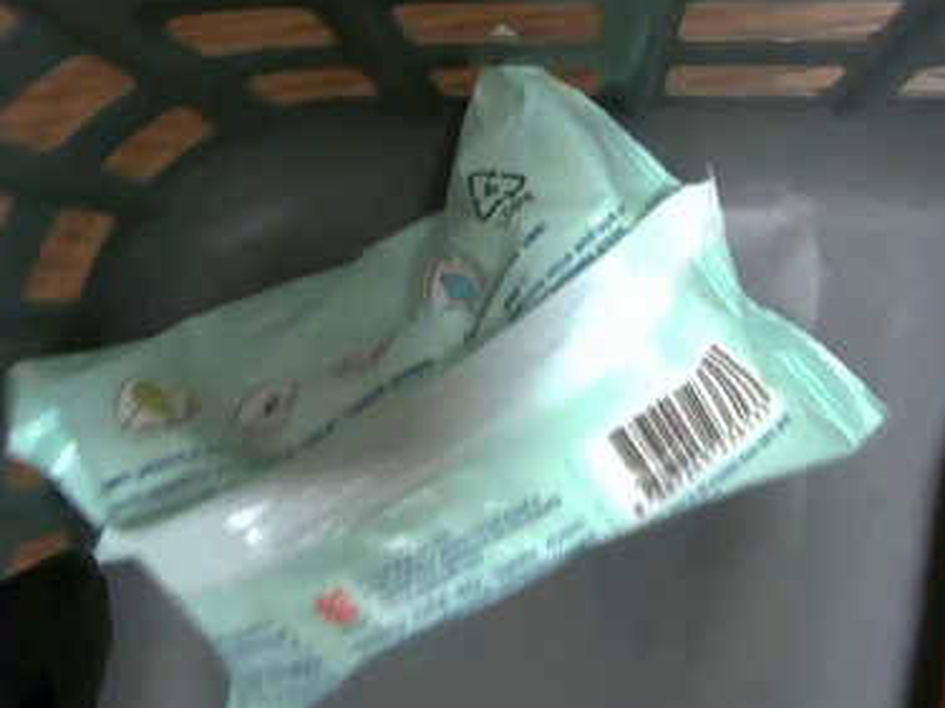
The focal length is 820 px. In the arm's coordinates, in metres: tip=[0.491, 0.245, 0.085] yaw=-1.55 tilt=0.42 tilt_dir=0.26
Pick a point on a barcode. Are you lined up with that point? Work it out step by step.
Barcode: pixel (694, 424)
Going straight down, the gripper lands at: (536, 537)
Gap right in the image ≈ 0.022 m
Gap up in the image ≈ 0.016 m
Image right, in the arm's axes = (cos(yaw), sin(yaw)) = (cos(-1.55), sin(-1.55)) = (0.021, -1.000)
Image up, in the arm's axes = (-sin(yaw), cos(yaw)) = (1.000, 0.021)
Move = gap right × image right + gap up × image up = 0.022 × (0.021, -1.000) + 0.016 × (1.000, 0.021) = (0.016, -0.022) m
Target = tip + move = (0.491, 0.245) + (0.016, -0.022) = (0.507, 0.223) m
Distance to move = √(0.016² + (-0.022)²) = 0.027 m
Lined up (within 0.02 m)? 0.027 ≥ 0.02, so no
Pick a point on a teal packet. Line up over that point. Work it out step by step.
Teal packet: pixel (152, 419)
Going straight down, the gripper lands at: (536, 537)
Gap right in the image ≈ -0.062 m
Gap up in the image ≈ 0.014 m
Image right, in the arm's axes = (cos(yaw), sin(yaw)) = (cos(-1.55), sin(-1.55)) = (0.021, -1.000)
Image up, in the arm's axes = (-sin(yaw), cos(yaw)) = (1.000, 0.021)
Move = gap right × image right + gap up × image up = -0.062 × (0.021, -1.000) + 0.014 × (1.000, 0.021) = (0.013, 0.062) m
Target = tip + move = (0.491, 0.245) + (0.013, 0.062) = (0.504, 0.307) m
Distance to move = √(0.013² + 0.062²) = 0.063 m
Lined up already (within 0.02 m)? 0.063 ≥ 0.02, so no
